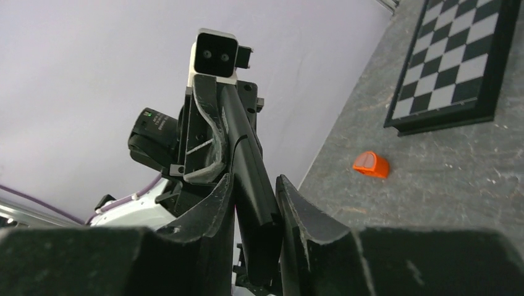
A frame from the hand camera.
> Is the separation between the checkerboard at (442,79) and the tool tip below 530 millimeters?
Yep.
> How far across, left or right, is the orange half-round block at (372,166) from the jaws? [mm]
Right 201 millimeters.
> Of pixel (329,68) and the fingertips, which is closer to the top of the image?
Pixel (329,68).
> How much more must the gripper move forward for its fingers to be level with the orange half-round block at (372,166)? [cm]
19.6 centimeters.
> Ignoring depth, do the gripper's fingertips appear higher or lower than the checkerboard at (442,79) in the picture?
Lower.
